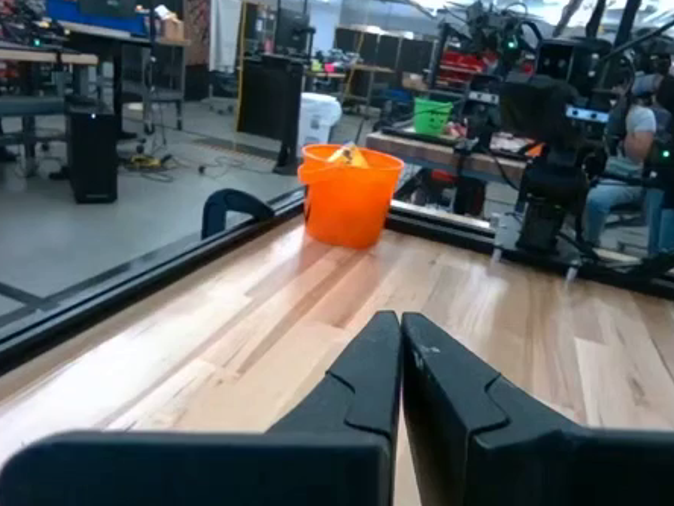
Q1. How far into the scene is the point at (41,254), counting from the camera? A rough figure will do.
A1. Roughly 2.5 metres.

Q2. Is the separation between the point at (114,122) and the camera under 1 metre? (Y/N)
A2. N.

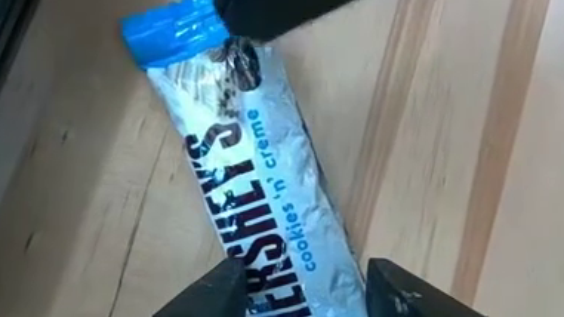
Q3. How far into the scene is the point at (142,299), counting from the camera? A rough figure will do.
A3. Roughly 0.1 metres.

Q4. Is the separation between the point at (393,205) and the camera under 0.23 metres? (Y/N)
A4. Y.

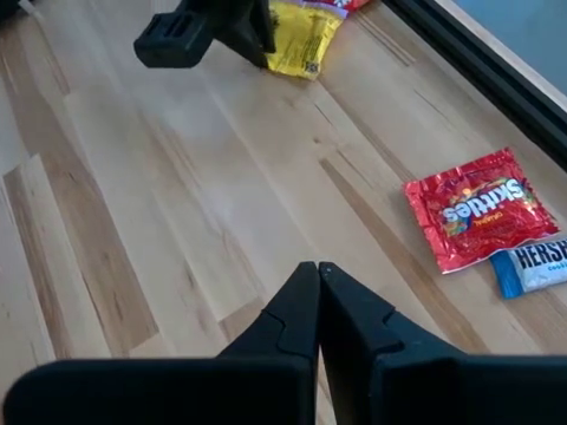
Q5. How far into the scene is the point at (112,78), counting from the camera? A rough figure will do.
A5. Roughly 0.4 metres.

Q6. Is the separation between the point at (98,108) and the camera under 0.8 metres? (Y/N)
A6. Y.

